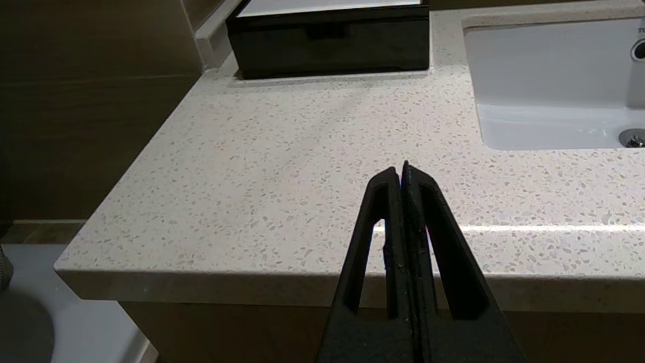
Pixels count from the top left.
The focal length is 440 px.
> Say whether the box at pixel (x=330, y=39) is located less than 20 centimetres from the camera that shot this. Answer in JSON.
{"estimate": false}
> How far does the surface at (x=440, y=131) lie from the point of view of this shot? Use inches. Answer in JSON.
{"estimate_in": 15.2}
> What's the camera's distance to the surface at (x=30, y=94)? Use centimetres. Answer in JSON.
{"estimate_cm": 63.4}
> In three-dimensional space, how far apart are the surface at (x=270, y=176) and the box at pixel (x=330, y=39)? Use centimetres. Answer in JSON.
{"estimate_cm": 18.1}
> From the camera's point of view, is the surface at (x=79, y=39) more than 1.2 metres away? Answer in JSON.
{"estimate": false}
